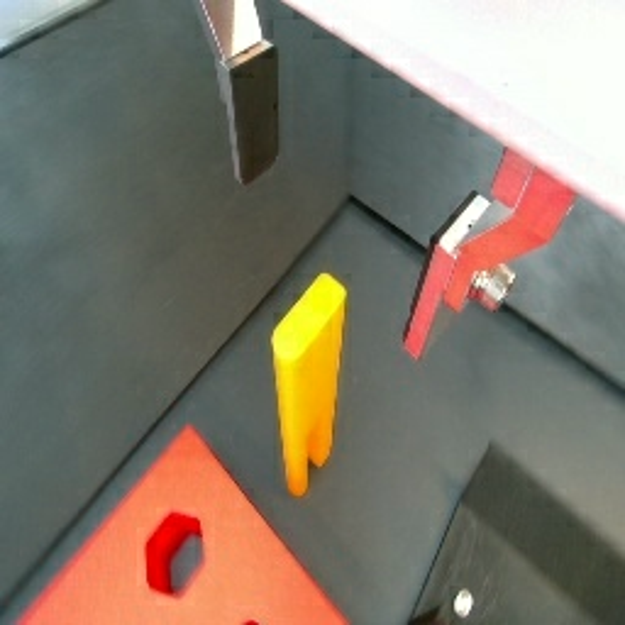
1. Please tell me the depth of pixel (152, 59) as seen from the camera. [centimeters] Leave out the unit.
29.5
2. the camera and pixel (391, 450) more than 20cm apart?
Yep.
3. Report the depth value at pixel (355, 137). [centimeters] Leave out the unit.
41.1
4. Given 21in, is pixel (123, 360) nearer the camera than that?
Yep.
